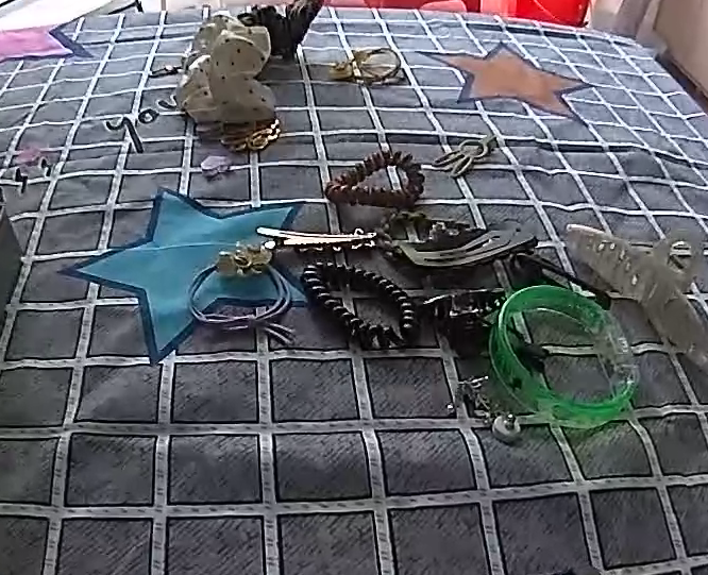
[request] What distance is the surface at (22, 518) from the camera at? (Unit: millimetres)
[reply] Around 226 millimetres.
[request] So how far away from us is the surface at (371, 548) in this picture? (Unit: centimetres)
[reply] I'd estimate 23.4 centimetres.
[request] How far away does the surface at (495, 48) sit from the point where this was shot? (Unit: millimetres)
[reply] Depth: 596 millimetres.
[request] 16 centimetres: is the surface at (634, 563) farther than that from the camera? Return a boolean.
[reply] true
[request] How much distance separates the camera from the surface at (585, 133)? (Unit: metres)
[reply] Close to 0.482 metres.
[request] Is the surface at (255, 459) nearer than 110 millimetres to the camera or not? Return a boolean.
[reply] false
